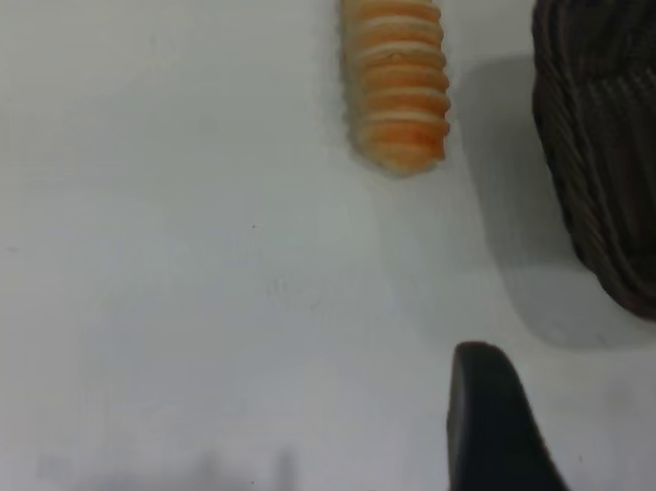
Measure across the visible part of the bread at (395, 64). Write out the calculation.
Physical size ~ 6.5 cm
Edges: (342, 70), (445, 59)
Apparent size = sqrt((445 - 342)**2 + (70 - 59)**2) = 104 px
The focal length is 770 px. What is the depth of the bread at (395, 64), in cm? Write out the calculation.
Depth = focal length * physical size / apparent size = 770 * 6.5 / 104 = 48.1 cm
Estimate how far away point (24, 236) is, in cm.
45.2
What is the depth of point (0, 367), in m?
0.429
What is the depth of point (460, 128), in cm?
51.2
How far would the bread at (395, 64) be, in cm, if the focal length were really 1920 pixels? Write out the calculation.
Depth = focal length * physical size / apparent size = 1920 * 6.5 / 104 = 120.0 cm
